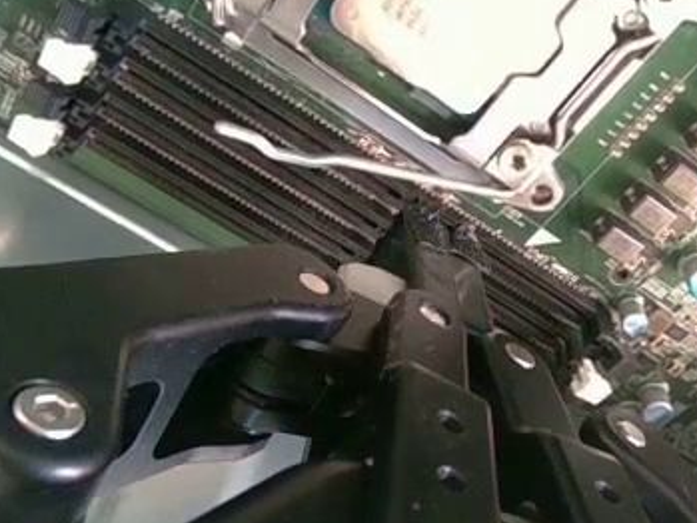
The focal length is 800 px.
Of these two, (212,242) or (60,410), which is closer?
(60,410)

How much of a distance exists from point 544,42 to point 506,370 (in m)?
0.079

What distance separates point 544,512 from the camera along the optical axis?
0.297 feet

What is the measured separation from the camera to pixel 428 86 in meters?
0.171

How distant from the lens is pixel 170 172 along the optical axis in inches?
7.74

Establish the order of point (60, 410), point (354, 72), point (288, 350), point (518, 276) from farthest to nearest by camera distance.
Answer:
point (518, 276) > point (354, 72) > point (288, 350) > point (60, 410)

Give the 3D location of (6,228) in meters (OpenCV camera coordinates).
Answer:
(-0.084, -0.008, 0.197)

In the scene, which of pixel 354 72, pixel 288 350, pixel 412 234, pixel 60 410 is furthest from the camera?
pixel 354 72

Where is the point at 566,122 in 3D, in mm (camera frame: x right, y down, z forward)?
(48, -31, 176)

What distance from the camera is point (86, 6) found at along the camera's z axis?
0.541 ft

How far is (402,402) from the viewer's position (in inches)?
3.55

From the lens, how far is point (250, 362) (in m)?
0.106

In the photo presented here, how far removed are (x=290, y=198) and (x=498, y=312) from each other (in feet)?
0.205

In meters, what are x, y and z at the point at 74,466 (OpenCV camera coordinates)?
(-0.023, 0.017, 0.066)

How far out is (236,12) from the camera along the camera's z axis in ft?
0.565

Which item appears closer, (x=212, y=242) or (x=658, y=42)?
(x=658, y=42)

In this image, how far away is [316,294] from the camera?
110mm

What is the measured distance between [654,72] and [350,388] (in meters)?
0.107

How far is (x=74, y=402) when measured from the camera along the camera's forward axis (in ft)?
0.237

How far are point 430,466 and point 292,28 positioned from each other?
11.4 centimetres

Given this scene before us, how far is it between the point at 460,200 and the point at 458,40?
0.042 m

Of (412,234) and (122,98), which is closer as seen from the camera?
(412,234)

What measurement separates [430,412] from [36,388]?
0.140 ft
